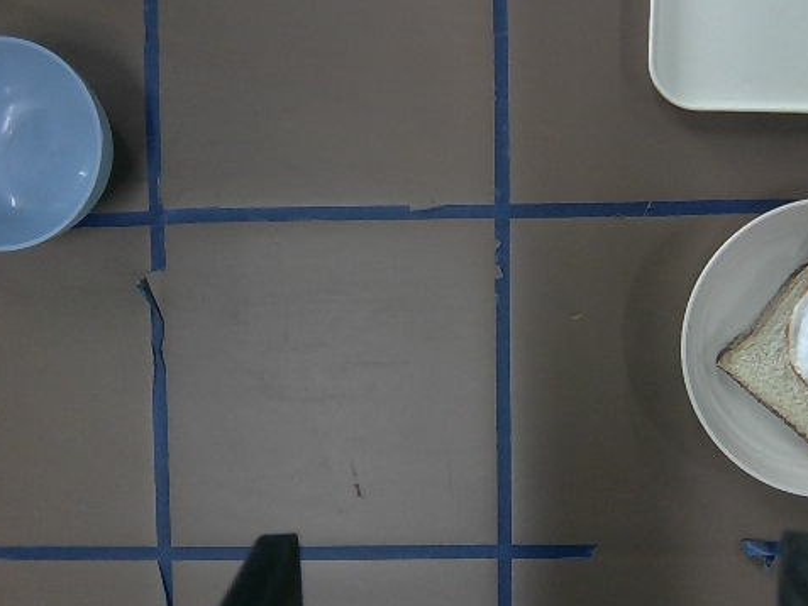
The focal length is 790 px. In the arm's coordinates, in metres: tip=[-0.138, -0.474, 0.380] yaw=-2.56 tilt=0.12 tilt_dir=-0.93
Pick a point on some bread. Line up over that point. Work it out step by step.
Bread: at (756, 361)
Spot straight below the gripper: (499, 361)
Error right in the image ≈ 0.170 m
Error up in the image ≈ 0.000 m
Image right, in the arm's axes = (cos(yaw), sin(yaw)) = (cos(-2.56), sin(-2.56)) = (-0.836, -0.549)
Image up, in the arm's axes = (-sin(yaw), cos(yaw)) = (0.549, -0.836)
Move = error right × image right + error up × image up = 0.170 × (-0.836, -0.549) + 0.000 × (0.549, -0.836) = (-0.142, -0.093) m
New position = tip + move = (-0.138, -0.474) + (-0.142, -0.093) = (-0.280, -0.567) m
Length of the move = √((-0.142)² + (-0.093)²) = 0.170 m
Lined up to begin with (within 0.02 m)? 0.170 ≥ 0.02, so no
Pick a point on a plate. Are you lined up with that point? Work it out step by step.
Plate: at (790, 236)
Spot straight below the gripper: (499, 361)
Error right in the image ≈ 0.196 m
Error up in the image ≈ 0.083 m
Image right, in the arm's axes = (cos(yaw), sin(yaw)) = (cos(-2.56), sin(-2.56)) = (-0.836, -0.549)
Image up, in the arm's axes = (-sin(yaw), cos(yaw)) = (0.549, -0.836)
Move = error right × image right + error up × image up = 0.196 × (-0.836, -0.549) + 0.083 × (0.549, -0.836) = (-0.118, -0.177) m
New position = tip + move = (-0.138, -0.474) + (-0.118, -0.177) = (-0.256, -0.651) m
Length of the move = √((-0.118)² + (-0.177)²) = 0.213 m
Lined up (within 0.02 m)? 0.213 ≥ 0.02, so no
